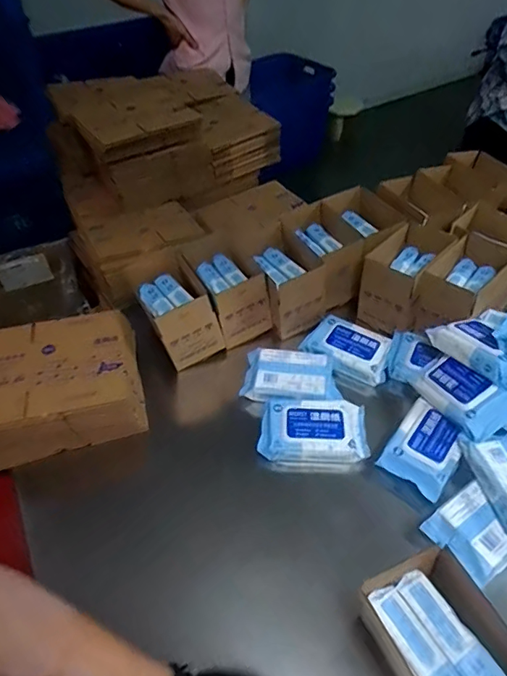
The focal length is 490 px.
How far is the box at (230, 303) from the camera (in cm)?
92.2
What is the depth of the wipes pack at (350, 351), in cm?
91.5
